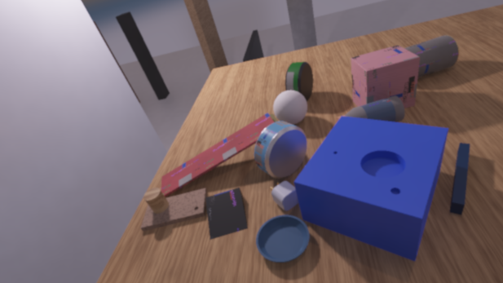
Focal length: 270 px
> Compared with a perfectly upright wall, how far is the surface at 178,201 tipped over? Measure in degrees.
90
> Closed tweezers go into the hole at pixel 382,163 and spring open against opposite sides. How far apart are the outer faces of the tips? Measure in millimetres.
47
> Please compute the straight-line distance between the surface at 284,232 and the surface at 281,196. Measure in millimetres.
48
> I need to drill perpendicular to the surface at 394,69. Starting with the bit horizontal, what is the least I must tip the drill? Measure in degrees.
0
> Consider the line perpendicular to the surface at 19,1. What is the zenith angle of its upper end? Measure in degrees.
90
